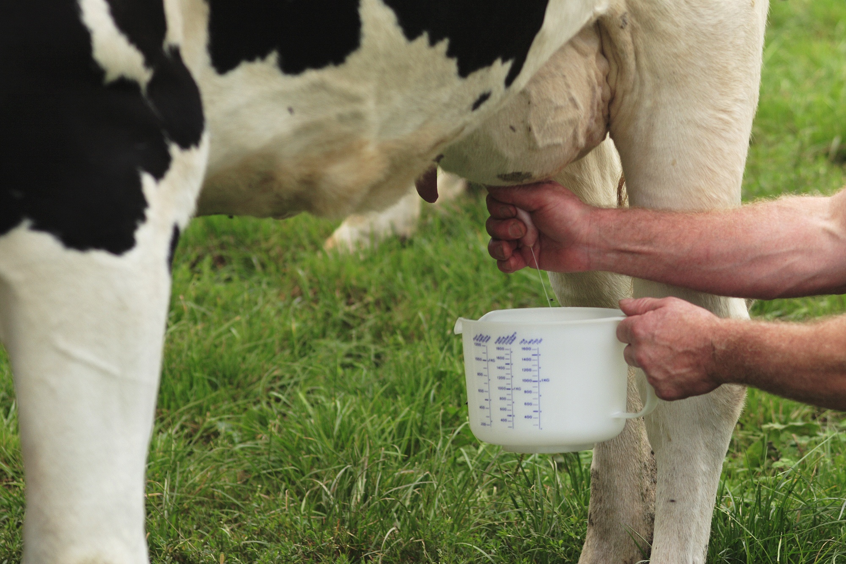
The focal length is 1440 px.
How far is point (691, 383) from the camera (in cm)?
147.7
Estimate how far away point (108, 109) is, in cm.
114.3
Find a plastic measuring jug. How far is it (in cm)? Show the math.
Pixel: (546, 378)
Opposite edges: (465, 367), (656, 397)
Span in pixels = sqrt((656 - 465)**2 + (397 - 367)**2) = 193 px
Physical span ~ 20.0 cm
Depth = focal length * physical span / span in pixels = 1440 * 20.0 / 193 = 149.2 cm
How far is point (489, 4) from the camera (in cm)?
141.1
